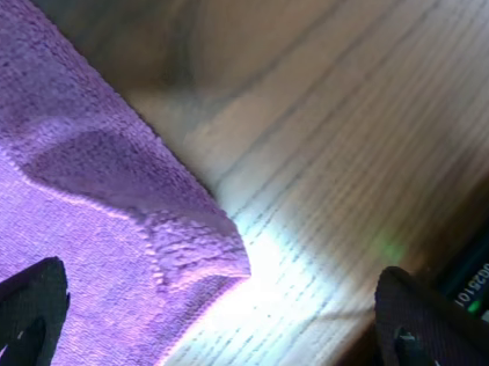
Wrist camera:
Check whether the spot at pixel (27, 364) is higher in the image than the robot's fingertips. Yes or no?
no
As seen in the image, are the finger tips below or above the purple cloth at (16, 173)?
below
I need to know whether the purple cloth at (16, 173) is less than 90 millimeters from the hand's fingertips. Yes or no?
no
